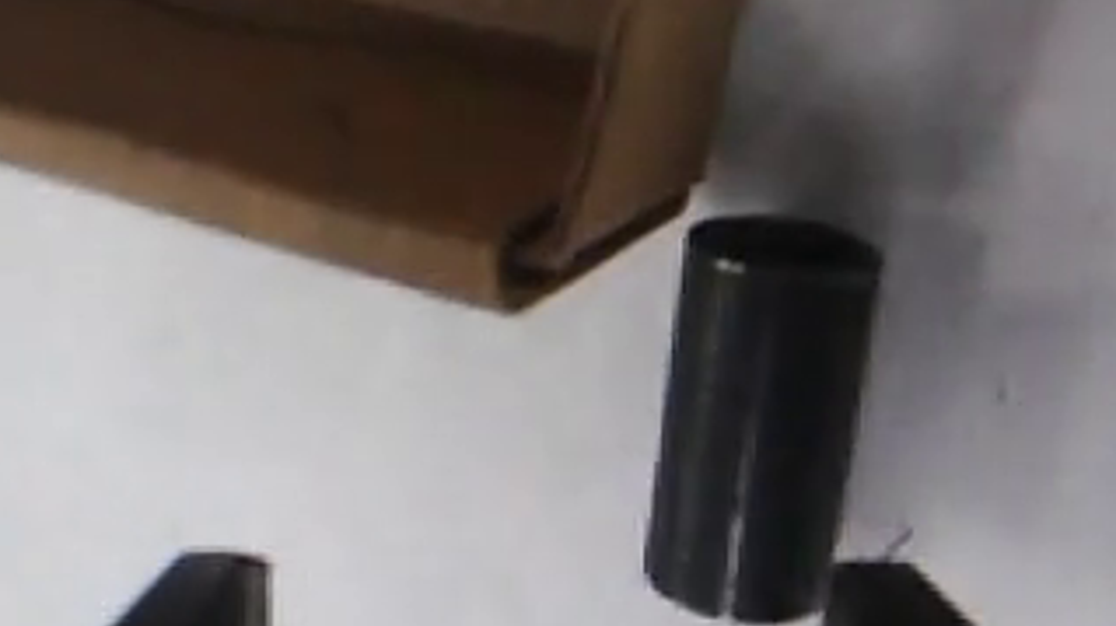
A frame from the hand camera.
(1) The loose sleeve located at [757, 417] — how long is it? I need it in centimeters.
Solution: 4 centimeters or so.
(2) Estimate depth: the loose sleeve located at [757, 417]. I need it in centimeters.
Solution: Around 16 centimeters.
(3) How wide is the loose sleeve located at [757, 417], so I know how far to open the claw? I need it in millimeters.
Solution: roughly 18 millimeters
